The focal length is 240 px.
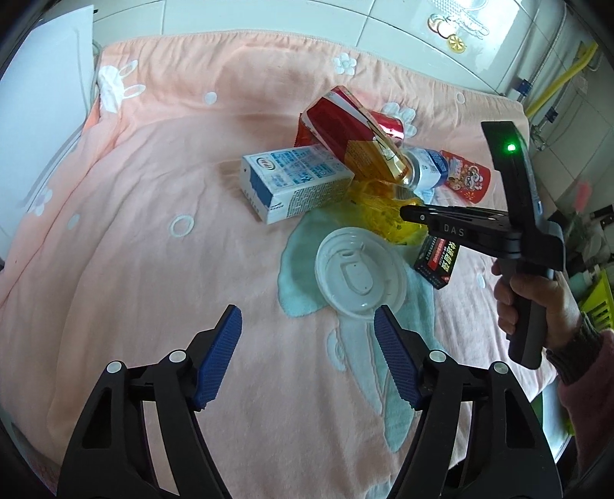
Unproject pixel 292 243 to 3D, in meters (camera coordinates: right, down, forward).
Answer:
(-0.016, -0.005, 0.228)

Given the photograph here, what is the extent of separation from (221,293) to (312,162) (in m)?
0.158

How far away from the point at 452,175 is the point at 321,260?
306mm

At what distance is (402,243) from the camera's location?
0.852 ft

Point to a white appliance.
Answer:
(35, 107)

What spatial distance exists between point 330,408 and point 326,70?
0.417m

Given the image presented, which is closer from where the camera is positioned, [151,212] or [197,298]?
[197,298]

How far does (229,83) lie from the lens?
285mm

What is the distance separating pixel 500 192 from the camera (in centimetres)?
38.7

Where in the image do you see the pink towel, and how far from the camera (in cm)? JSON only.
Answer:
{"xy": [134, 215], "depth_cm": 19.4}

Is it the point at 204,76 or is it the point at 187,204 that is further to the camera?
the point at 204,76

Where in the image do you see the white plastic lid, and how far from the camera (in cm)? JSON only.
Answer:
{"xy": [359, 274], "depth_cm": 22.8}

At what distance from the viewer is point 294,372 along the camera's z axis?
0.538ft

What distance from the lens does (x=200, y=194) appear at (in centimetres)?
23.0

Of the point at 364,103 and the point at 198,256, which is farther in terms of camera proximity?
the point at 364,103

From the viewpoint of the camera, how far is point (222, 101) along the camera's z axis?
311mm

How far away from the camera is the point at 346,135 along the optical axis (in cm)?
23.5

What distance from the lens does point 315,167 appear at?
0.233 metres

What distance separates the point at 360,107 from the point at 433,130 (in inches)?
8.92

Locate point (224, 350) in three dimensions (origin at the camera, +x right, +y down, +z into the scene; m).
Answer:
(-0.035, 0.042, 0.088)
